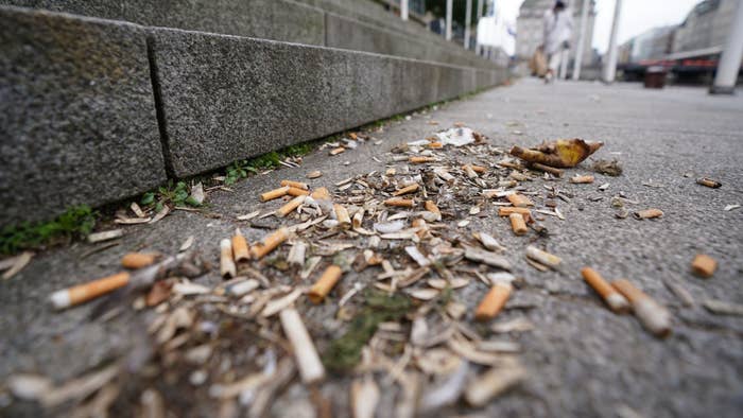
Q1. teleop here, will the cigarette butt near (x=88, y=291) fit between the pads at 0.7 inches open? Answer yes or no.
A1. yes

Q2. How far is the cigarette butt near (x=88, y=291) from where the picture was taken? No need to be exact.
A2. 8 inches

